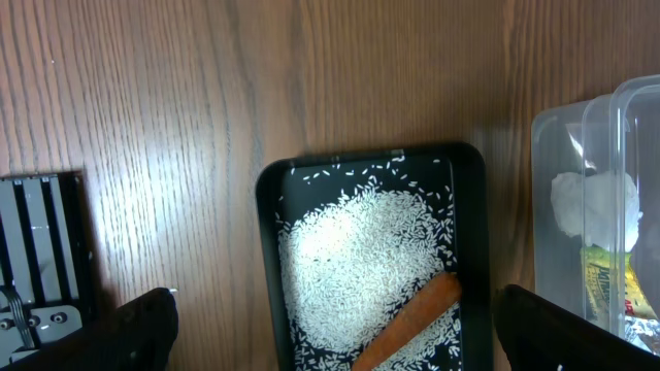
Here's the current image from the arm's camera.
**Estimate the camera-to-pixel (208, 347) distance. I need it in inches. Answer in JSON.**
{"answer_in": 12.1}

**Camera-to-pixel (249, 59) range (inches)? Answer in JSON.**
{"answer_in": 11.2}

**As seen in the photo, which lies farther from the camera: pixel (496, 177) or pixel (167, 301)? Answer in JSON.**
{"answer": "pixel (496, 177)"}

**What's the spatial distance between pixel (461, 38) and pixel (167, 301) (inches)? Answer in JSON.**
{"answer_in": 12.3}

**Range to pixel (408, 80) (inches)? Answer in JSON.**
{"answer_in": 11.8}

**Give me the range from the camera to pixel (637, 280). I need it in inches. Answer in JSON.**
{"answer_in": 13.1}

